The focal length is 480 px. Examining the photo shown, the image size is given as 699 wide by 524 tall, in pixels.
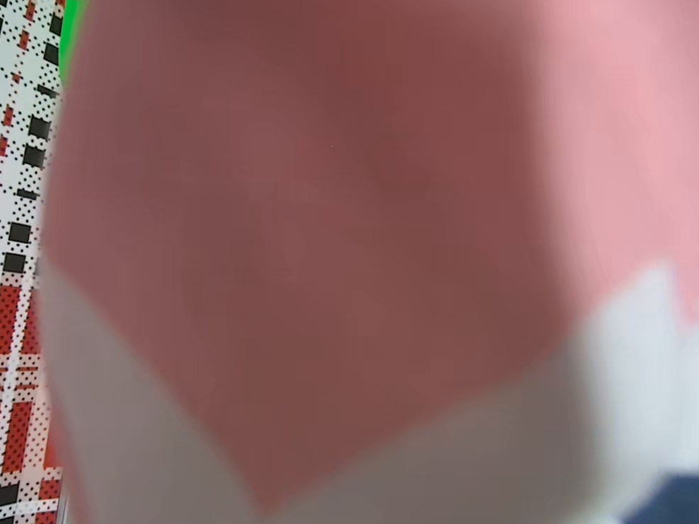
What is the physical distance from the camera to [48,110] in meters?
0.467

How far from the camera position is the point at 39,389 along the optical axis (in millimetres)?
481

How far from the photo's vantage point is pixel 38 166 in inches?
18.24

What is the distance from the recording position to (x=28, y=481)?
1.557ft

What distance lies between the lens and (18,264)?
454 mm
